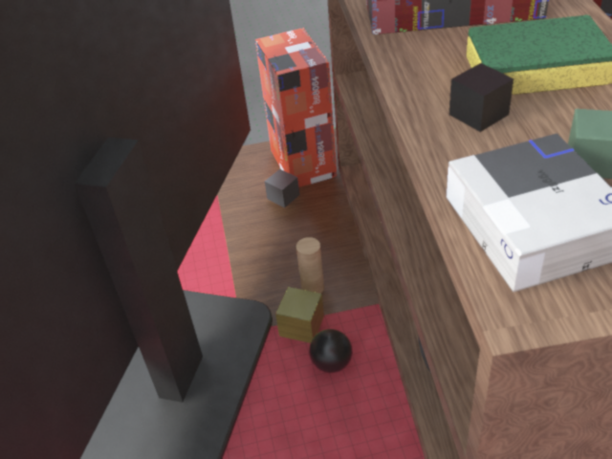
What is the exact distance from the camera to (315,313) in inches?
28.68

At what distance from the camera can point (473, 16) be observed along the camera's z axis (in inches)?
24.12

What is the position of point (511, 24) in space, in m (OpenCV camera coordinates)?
(0.159, -0.159, 0.564)

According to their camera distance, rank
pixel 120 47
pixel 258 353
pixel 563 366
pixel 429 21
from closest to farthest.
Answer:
pixel 563 366
pixel 120 47
pixel 429 21
pixel 258 353

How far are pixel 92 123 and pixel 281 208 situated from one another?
1.286 ft

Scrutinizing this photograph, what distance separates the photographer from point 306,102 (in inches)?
33.19

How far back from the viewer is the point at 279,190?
2.893 ft

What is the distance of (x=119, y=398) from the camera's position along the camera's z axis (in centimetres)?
70.2

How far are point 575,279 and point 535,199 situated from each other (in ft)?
0.164

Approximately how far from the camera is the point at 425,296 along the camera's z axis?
1.903ft

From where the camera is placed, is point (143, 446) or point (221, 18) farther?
point (221, 18)

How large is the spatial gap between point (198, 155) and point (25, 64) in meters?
0.287

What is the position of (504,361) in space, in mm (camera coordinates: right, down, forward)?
(103, 69, 378)

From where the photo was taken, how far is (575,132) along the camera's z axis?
0.456 m

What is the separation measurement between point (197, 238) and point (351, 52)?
283 millimetres

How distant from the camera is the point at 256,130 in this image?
104.03 inches

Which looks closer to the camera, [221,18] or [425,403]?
[425,403]
